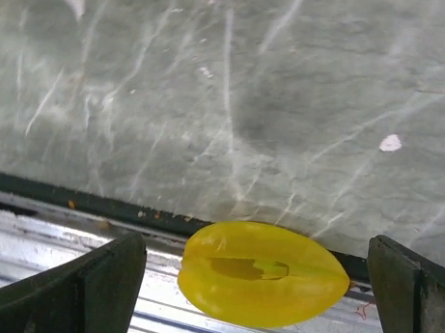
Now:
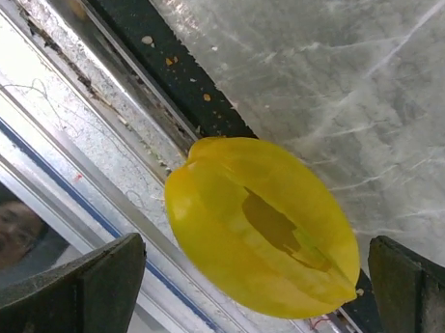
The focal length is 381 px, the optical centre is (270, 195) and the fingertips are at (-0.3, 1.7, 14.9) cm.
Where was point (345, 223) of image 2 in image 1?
[299, 236]
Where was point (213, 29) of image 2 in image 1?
[151, 189]
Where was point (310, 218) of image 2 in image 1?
[264, 248]
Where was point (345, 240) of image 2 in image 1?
[304, 246]
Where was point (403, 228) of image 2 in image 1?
[342, 210]
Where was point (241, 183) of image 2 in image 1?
[203, 257]
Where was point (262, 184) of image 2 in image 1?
[220, 250]
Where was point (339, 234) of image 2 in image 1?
[296, 245]
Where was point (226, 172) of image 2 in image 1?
[194, 256]
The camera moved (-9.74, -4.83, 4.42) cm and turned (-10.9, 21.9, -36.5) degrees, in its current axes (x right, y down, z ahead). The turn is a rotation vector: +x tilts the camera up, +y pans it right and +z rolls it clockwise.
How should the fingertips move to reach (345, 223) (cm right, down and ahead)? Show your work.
In image 1: (299, 236)
Lens distortion: small
Corrected for the turn = (299, 236) rotated by (10.9, -21.9, 36.5) degrees = (151, 130)
Shift in x = 151 - 345 = -194 px
Pixels from centre = 151 - 270 = -119 px
Depth = (focal length · move right - pixels from centre · move ahead) / shift = (381 · (-9.74) - (-119) · 4.42) / (-194) = (-3710.94 - (-525.98)) / (-194) = -3184.96 / (-194) = 16.4 cm
Right of the camera = (x - centre x) · depth / focal length = (345 - 270) · 16.4 / 381 = 3.2 cm
Down from the camera = (y - centre y) · depth / focal length = (223 - 195) · 16.4 / 381 = 1.2 cm
From the fingertips = (right, down, depth) - fingertips = (3.2, 1.2, 16.4) - (-0.3, 1.7, 14.9) = (3.5, -0.5, 1.5) cm
Would closing now pinch that exact spot? maybe
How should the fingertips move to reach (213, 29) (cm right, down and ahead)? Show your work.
In image 1: (151, 189)
Lens distortion: small
Corrected for the turn = (151, 189) rotated by (10.9, -21.9, 36.5) degrees = (23, -33)
Shift in x = 23 - 213 = -190 px
Pixels from centre = 23 - 270 = -247 px
Depth = (focal length · move right - pixels from centre · move ahead) / shift = (381 · (-9.74) - (-247) · 4.42) / (-190) = (-3710.94 - (-1091.74)) / (-190) = -2619.2 / (-190) = 13.8 cm
Right of the camera = (x - centre x) · depth / focal length = (213 - 270) · 13.8 / 381 = -2.1 cm
Down from the camera = (y - centre y) · depth / focal length = (29 - 195) · 13.8 / 381 = -6.0 cm
From the fingertips = (right, down, depth) - fingertips = (-2.1, -6.0, 13.8) - (-0.3, 1.7, 14.9) = (-1.8, -7.7, -1.1) cm
Would closing now pinch that exact spot? no
